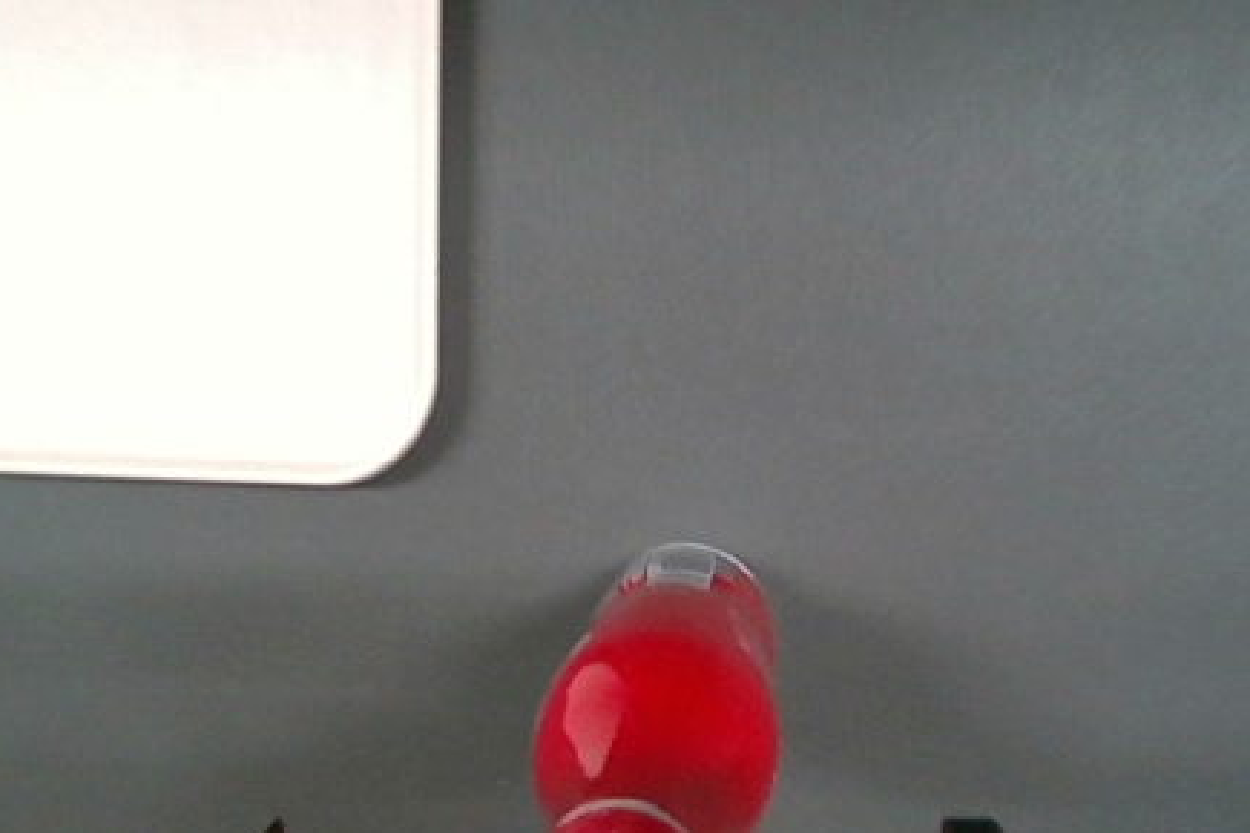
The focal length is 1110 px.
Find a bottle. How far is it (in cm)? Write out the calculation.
Position in the image: (653, 748)
Edges: (535, 738), (750, 827)
Size in the image = sqrt((750 - 535)^2 + (827 - 738)^2) = 233 px
True size ≈ 4.4 cm
Distance from the camera = focal length * true size / size in the image = 1110 * 4.4 / 233 = 21.0 cm
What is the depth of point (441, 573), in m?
0.337
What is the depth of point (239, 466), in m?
0.335
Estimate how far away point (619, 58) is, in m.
0.322
